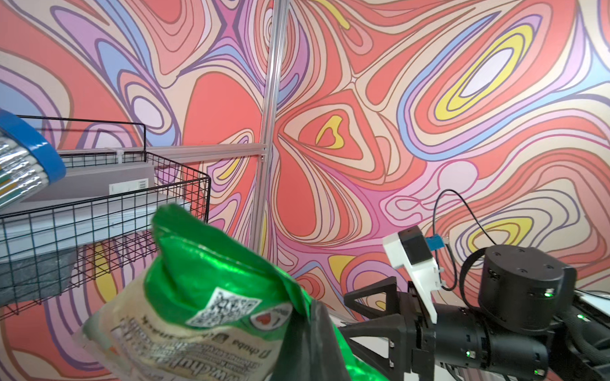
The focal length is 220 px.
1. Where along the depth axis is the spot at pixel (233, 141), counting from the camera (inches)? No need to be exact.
Approx. 26 inches.
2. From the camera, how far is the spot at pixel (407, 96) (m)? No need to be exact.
Approx. 0.58 meters.
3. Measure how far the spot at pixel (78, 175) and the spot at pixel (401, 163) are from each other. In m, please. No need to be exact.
Approx. 0.65 meters.
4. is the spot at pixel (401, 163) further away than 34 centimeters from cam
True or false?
True.
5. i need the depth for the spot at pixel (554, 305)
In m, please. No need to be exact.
Approx. 0.20 meters.
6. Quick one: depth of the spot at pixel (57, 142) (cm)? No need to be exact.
Approx. 33 centimeters.
